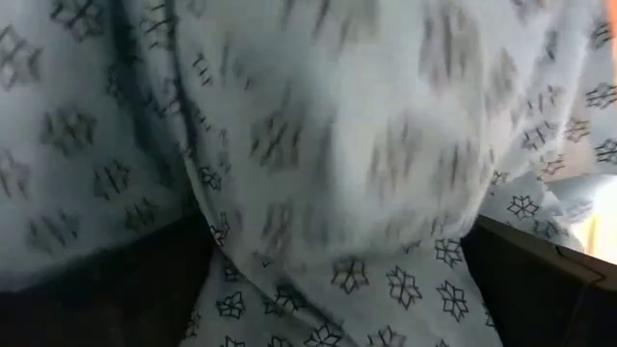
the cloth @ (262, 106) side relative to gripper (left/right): left
